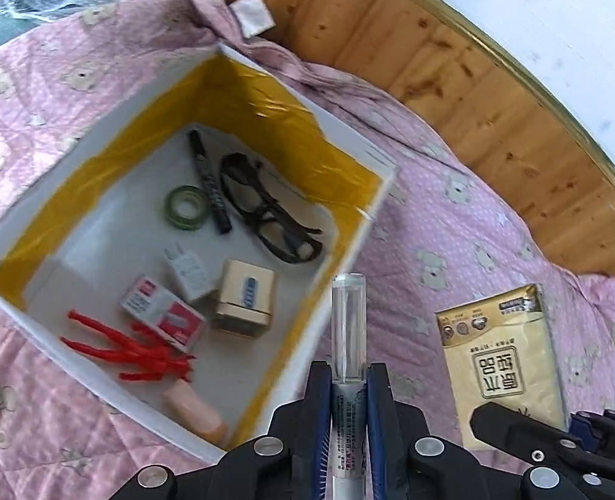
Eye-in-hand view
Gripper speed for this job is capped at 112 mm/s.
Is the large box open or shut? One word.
Open
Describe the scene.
A box holding several small items sits on patterned fabric, next to a wooden panel. The gripper holds a slender tube-like object upright in front of the camera. A package with printed characters lies to the right.
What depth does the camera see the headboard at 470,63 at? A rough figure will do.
approx. 44 cm
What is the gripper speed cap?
112 mm/s
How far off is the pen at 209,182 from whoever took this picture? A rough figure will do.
approx. 39 cm
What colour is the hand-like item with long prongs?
It is red.
